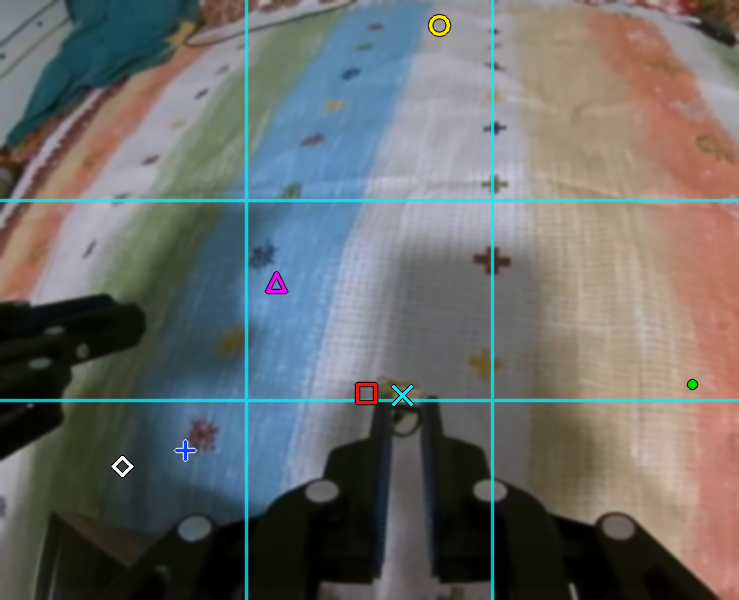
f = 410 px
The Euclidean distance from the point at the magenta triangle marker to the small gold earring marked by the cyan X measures 6 inches.
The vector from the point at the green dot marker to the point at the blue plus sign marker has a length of 11 inches.
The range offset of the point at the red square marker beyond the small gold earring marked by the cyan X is 3 inches.
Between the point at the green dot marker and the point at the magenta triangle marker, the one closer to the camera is the point at the green dot marker.
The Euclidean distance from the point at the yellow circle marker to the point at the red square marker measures 17 inches.
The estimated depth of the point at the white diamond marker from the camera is 8 inches.
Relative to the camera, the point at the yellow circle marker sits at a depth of 16 inches.
